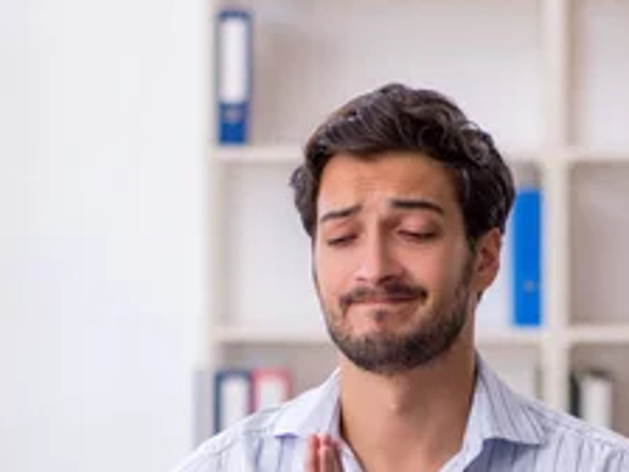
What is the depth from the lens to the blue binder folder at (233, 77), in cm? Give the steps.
Edge pixels: (233, 8), (233, 145)
Actual size parallel to the image plane ≈ 30.6 cm
Apparent size = 145 - 8 = 137 px
Focal length ≈ 2380 px
Depth = focal length · actual size / apparent size = 2380 · 30.6 / 137 = 531.6 cm
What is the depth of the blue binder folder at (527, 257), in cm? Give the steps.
Edge pixels: (526, 187), (526, 327)
Actual size parallel to the image plane ≈ 31.6 cm
Apparent size = 327 - 187 = 140 px
Depth = focal length · actual size / apparent size = 2380 · 31.6 / 140 = 537.2 cm
